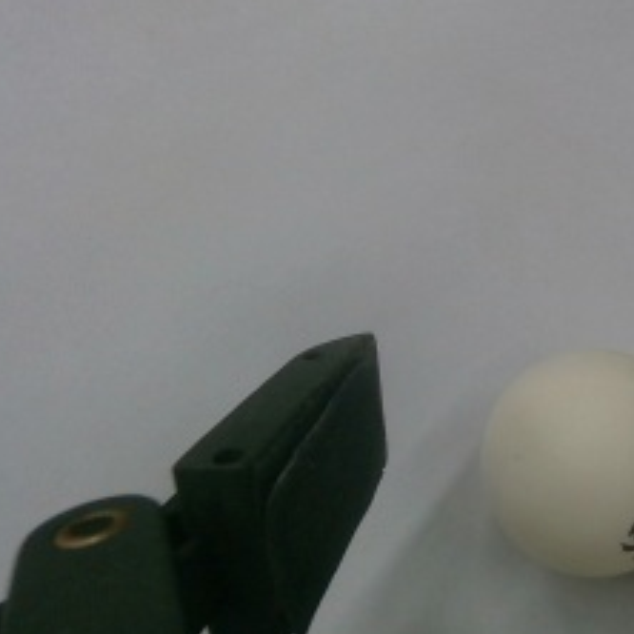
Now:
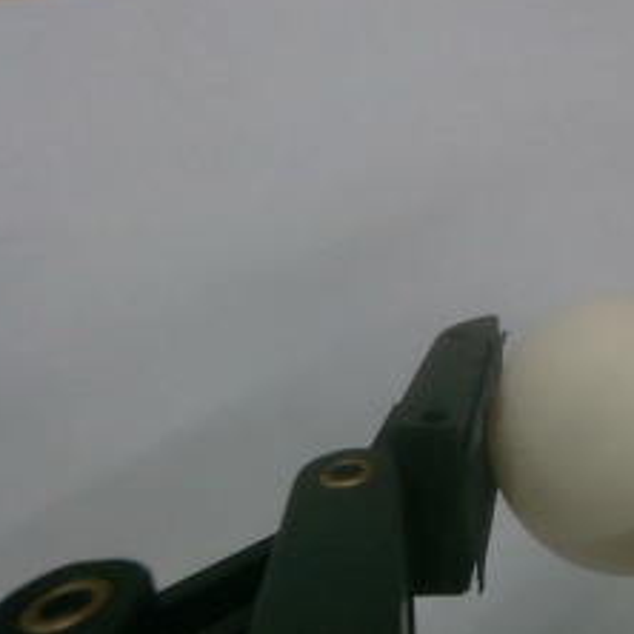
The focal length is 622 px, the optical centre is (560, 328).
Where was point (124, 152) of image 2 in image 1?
out of view
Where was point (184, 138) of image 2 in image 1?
out of view
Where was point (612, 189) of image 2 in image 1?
[208, 262]
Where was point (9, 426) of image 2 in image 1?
out of view
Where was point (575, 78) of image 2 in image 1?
[174, 110]
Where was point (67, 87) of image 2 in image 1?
out of view
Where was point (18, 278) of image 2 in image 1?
out of view
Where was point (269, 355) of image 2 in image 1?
out of view
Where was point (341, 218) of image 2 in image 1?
out of view
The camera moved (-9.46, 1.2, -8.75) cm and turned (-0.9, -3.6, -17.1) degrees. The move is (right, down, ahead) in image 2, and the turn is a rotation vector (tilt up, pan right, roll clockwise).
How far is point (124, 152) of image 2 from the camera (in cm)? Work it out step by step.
In image 1: out of view, so can't triangulate
Estimated depth: about 21.2 cm
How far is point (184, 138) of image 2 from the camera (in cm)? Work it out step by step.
In image 1: out of view, so can't triangulate
Estimated depth: about 22.2 cm
